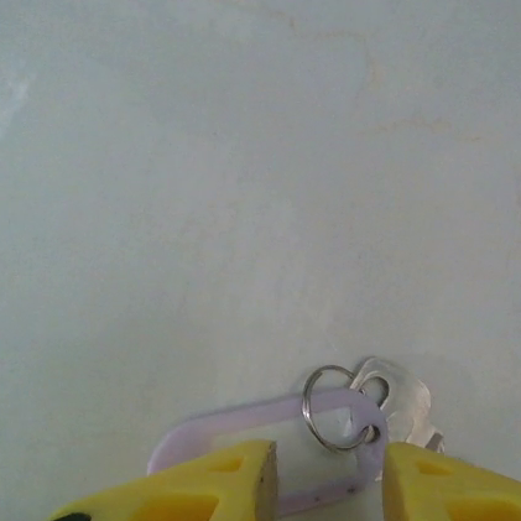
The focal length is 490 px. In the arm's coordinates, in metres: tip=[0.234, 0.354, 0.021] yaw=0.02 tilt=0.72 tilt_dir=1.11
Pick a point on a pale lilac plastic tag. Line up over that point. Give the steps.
Pale lilac plastic tag: pixel (227, 426)
Spot straight below the gripper: (314, 455)
Error right in the picture ≈ -0.018 m
Error up in the picture ≈ 0.006 m
Picture right, in the arm's axes = (cos(yaw), sin(yaw)) = (cos(0.02), sin(0.02)) = (1.000, 0.020)
Picture up, in the arm's axes = (-sin(yaw), cos(yaw)) = (-0.020, 1.000)
Move = error right × picture right + error up × picture up = -0.018 × (1.000, 0.020) + 0.006 × (-0.020, 1.000) = (-0.018, 0.006) m
New position = tip + move = (0.234, 0.354) + (-0.018, 0.006) = (0.216, 0.360) m
Length of the move = √((-0.018)² + 0.006²) = 0.019 m
Lined up already (within 0.02 m)? 0.019 < 0.02, so yes
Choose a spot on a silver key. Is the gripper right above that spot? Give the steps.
Silver key: pixel (406, 395)
Spot straight below the gripper: (314, 455)
Error right in the picture ≈ 0.022 m
Error up in the picture ≈ 0.013 m
Picture right, in the arm's axes = (cos(yaw), sin(yaw)) = (cos(0.02), sin(0.02)) = (1.000, 0.020)
Picture up, in the arm's axes = (-sin(yaw), cos(yaw)) = (-0.020, 1.000)
Move = error right × picture right + error up × picture up = 0.022 × (1.000, 0.020) + 0.013 × (-0.020, 1.000) = (0.022, 0.013) m
New position = tip + move = (0.234, 0.354) + (0.022, 0.013) = (0.256, 0.367) m
Length of the move = √(0.022² + 0.013²) = 0.026 m
Lined up (within 0.02 m)? 0.026 ≥ 0.02, so no
